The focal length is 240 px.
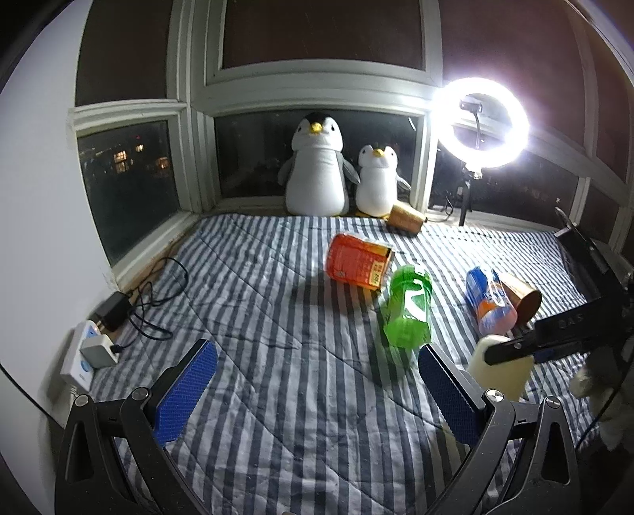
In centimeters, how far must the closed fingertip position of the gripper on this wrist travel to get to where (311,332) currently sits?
20.2

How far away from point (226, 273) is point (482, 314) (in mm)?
439

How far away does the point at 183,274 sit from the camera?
432 mm

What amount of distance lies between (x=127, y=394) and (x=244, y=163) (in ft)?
2.368

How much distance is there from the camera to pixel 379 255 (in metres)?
0.359

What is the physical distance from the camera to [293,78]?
0.513 m

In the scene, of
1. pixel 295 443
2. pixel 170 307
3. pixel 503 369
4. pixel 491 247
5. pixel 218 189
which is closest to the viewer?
pixel 503 369

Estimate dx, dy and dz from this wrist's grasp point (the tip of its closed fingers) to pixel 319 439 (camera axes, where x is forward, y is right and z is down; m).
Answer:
(0.073, 0.002, 0.137)

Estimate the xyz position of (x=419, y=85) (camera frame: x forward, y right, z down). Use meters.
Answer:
(0.490, 0.281, -0.515)

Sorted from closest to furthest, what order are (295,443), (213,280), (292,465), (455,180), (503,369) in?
(503,369) → (292,465) → (295,443) → (213,280) → (455,180)

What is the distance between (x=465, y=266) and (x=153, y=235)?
0.793 meters

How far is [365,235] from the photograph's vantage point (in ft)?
1.859

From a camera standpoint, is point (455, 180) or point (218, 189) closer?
point (455, 180)

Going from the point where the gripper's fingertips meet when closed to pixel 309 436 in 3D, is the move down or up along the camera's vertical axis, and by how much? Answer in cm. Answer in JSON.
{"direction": "down", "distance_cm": 13.4}

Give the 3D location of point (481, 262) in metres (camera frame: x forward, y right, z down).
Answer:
(0.483, 0.383, -0.019)

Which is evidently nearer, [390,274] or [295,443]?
[295,443]

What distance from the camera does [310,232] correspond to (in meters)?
0.574

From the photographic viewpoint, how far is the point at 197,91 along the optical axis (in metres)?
0.519

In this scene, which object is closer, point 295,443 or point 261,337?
point 295,443

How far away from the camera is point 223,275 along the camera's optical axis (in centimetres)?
43.1

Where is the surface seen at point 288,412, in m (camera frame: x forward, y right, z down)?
(0.229, -0.032, 0.153)

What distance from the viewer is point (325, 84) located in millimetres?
522

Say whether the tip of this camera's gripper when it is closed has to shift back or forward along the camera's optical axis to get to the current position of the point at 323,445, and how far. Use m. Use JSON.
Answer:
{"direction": "forward", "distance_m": 0.068}

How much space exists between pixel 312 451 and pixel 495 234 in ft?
2.438

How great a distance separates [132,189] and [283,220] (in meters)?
0.422

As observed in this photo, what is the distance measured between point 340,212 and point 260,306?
397mm

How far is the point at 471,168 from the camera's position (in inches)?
22.77
